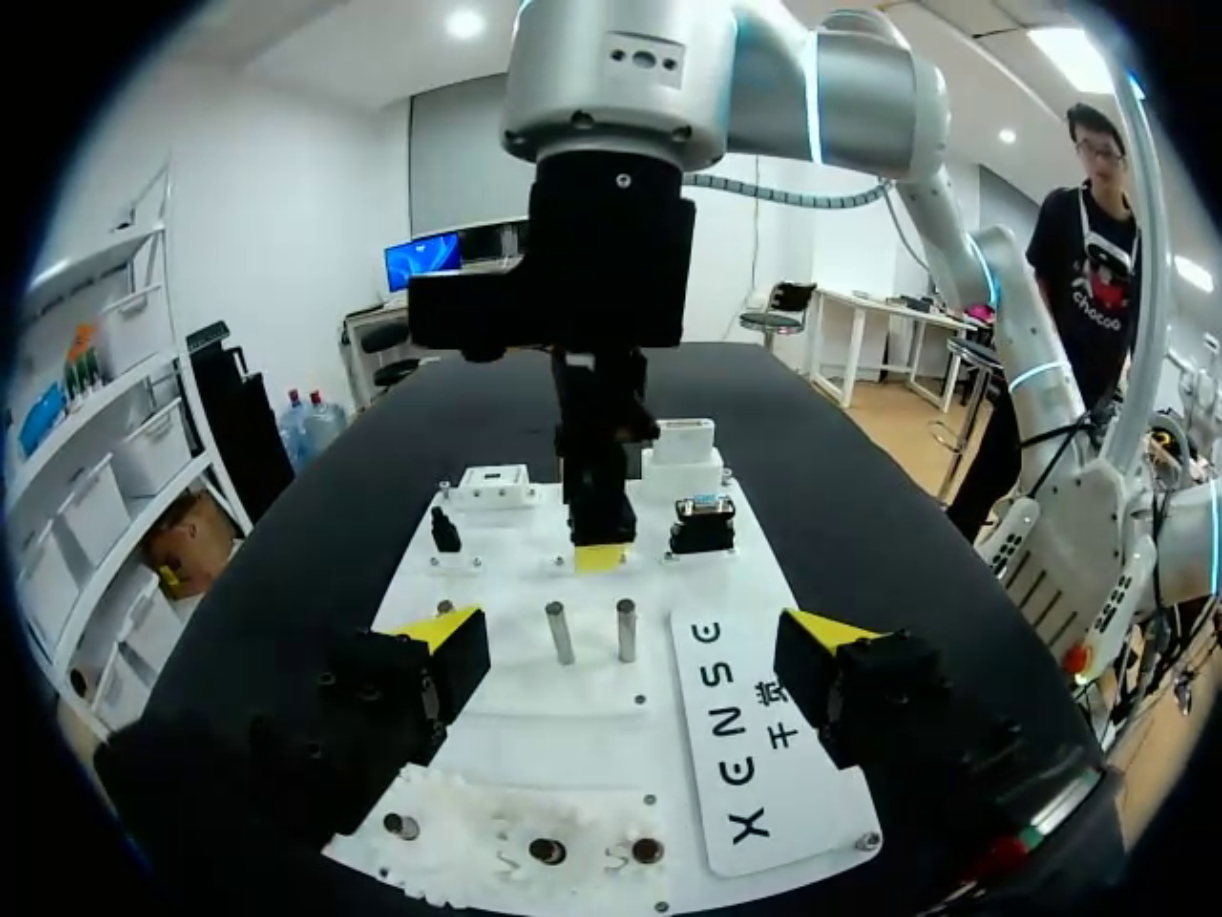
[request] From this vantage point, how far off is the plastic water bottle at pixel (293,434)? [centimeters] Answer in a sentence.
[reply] The estimated depth of the plastic water bottle at pixel (293,434) from the camera is 140.3 centimetres.
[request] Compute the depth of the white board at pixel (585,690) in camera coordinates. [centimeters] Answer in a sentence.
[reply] The depth of the white board at pixel (585,690) is 16.7 centimetres.
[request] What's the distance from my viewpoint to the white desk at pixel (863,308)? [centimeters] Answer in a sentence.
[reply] From the lens, the white desk at pixel (863,308) is about 196.7 centimetres away.
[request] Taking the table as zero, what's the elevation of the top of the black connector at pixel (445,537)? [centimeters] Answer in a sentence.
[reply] The top of the black connector at pixel (445,537) is 4.3 centimetres above the table.
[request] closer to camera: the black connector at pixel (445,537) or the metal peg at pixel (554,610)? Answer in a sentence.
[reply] Comparing the black connector at pixel (445,537) and the metal peg at pixel (554,610), the smaller distance from the camera belongs to the metal peg.
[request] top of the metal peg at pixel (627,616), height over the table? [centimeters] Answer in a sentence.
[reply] The top of the metal peg at pixel (627,616) is 5.0 centimetres above the table.
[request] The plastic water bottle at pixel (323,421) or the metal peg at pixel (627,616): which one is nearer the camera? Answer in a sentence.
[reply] Of the plastic water bottle at pixel (323,421) and the metal peg at pixel (627,616), the lower depth value goes to the metal peg.
